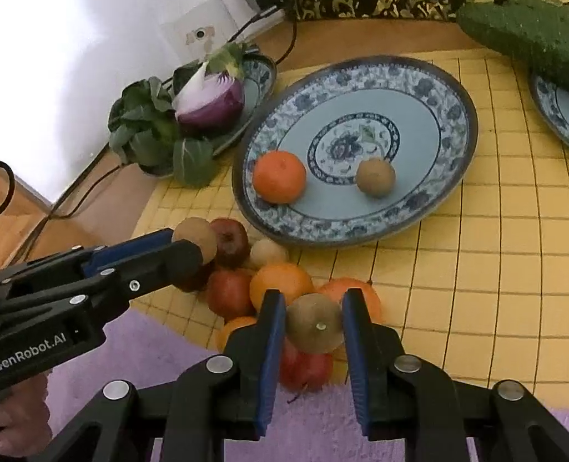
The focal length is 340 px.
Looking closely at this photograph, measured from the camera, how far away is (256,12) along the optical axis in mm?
375

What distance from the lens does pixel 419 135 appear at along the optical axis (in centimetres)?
21.0

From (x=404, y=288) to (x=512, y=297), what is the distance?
0.06 metres

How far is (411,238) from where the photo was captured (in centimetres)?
18.6

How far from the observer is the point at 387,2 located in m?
0.30

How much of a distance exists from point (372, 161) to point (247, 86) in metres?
0.21

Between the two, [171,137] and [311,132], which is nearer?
[311,132]

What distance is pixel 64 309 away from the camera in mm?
102

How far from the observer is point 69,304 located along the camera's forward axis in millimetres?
108

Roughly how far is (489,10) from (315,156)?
0.18 metres

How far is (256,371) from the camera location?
3.02 inches

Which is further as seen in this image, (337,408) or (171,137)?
(171,137)

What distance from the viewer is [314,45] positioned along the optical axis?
13.90 inches

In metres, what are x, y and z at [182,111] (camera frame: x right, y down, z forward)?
(-0.090, -0.102, 0.273)

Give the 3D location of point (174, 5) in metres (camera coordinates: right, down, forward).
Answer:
(-0.156, -0.297, 0.367)

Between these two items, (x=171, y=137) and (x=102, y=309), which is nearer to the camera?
(x=102, y=309)

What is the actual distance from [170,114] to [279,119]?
10.8 cm

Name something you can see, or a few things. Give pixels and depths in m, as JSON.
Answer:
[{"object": "cut red onion", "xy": [212, 96], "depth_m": 0.266}, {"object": "purple towel", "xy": [315, 449], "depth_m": 0.143}, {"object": "yellow grid mat", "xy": [537, 260], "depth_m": 0.143}, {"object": "brown kiwi", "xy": [374, 177], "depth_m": 0.189}]
